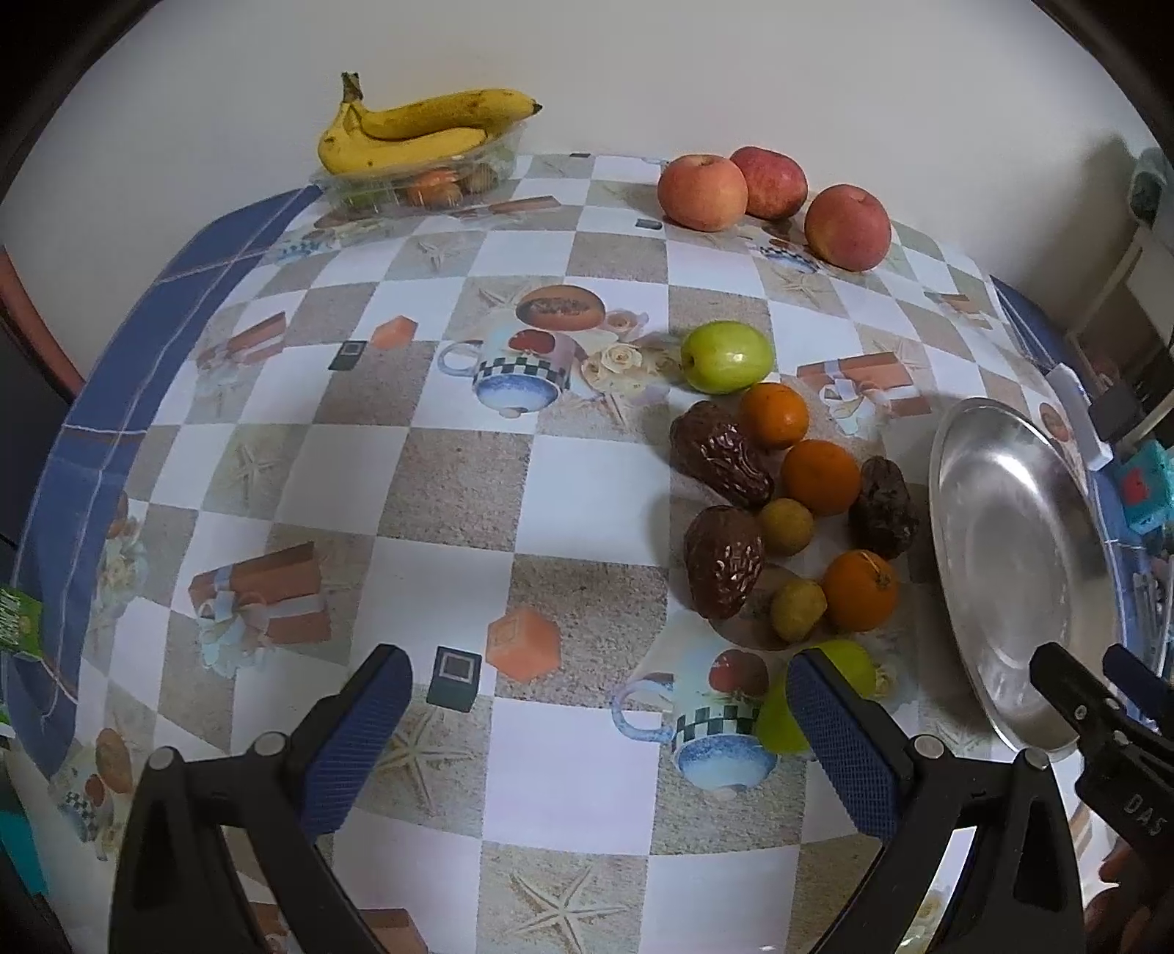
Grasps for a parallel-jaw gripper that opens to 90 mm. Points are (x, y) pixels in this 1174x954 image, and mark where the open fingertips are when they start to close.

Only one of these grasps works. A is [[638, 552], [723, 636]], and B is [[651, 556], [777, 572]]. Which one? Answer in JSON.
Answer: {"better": "B", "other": "slips"}

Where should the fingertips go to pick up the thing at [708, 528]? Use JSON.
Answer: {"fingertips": [[656, 572], [774, 569]]}

